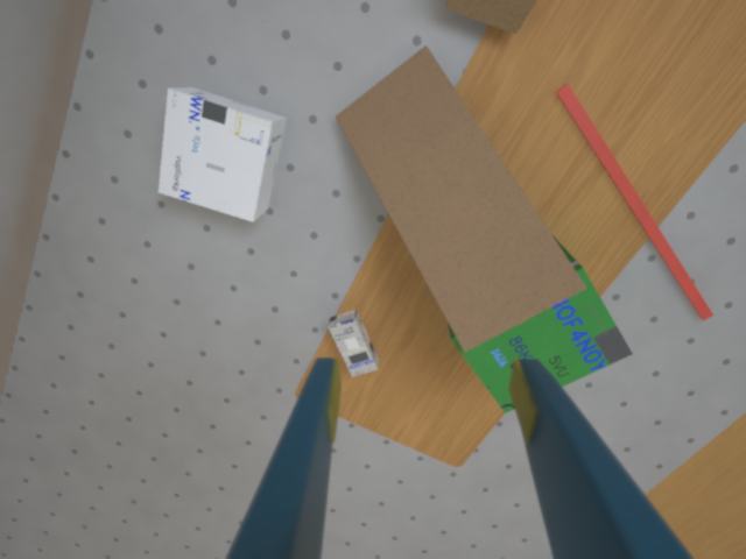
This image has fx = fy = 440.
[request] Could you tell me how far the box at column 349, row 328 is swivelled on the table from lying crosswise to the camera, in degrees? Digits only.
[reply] 69
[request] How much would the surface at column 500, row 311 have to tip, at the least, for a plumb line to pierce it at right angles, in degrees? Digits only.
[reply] 35
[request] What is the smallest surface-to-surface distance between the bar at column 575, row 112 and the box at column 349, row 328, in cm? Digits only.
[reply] 25.5
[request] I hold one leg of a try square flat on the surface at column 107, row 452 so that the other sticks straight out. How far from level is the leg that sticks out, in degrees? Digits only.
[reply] 90
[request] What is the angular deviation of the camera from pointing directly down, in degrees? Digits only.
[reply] 25
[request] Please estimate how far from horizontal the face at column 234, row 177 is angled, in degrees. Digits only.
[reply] 0
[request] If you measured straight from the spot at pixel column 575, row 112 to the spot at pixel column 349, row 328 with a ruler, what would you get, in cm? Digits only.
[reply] 27.2
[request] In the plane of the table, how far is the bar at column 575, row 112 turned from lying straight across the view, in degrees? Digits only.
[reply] 50
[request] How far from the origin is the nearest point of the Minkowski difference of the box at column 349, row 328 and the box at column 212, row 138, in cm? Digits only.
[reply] 12.4
